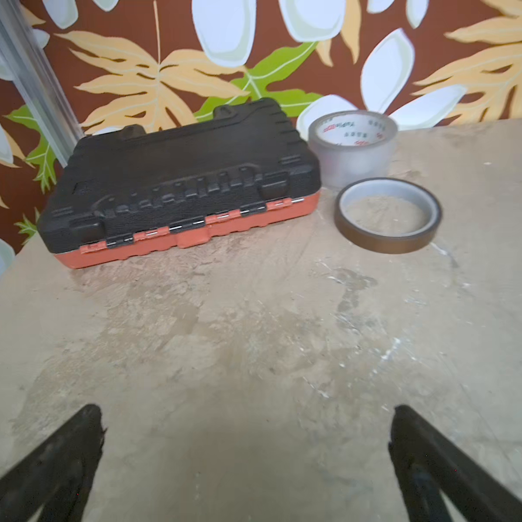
Measured from the fingertips, the tape roll at (403, 243) is 21.3 cm away.
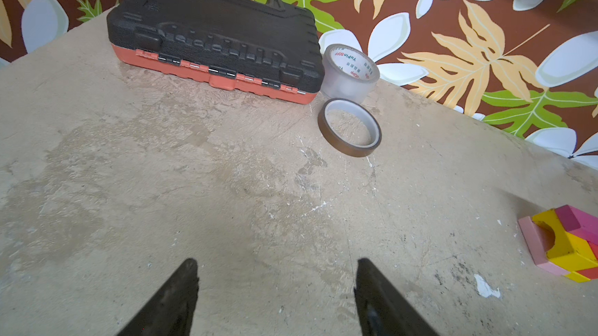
Measured from the fingertips, the pink block at (540, 240) is 39.5 cm away.
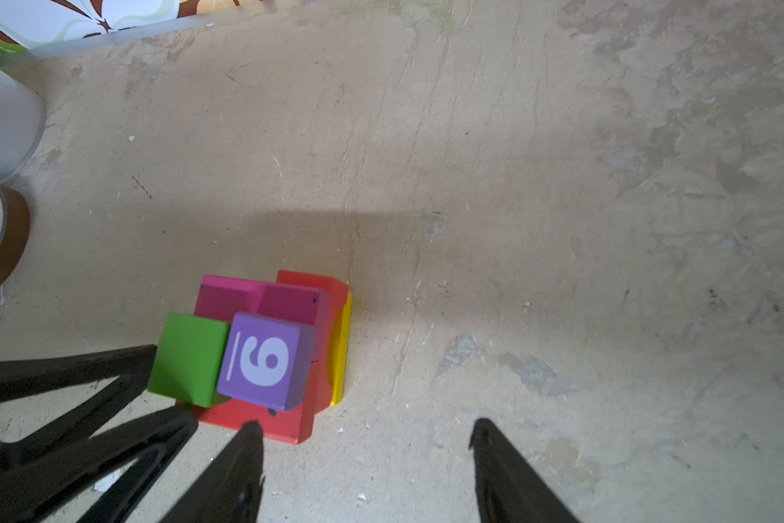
Measured from the fingertips, the green block is 8.0 cm away.
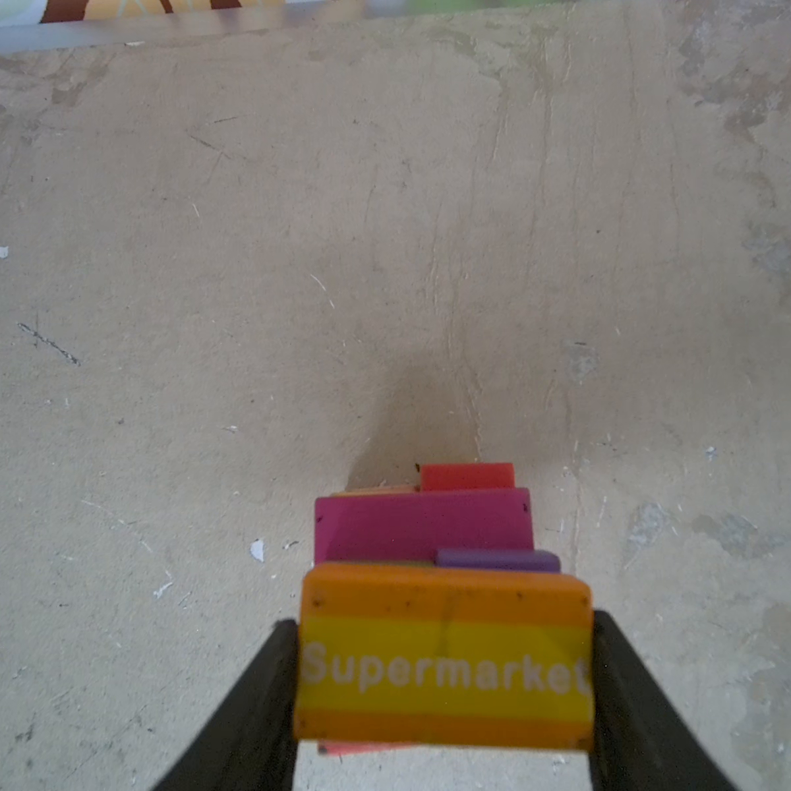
Measured from the fingertips, the orange-and-yellow wooden block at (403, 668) is 1.7 cm away.
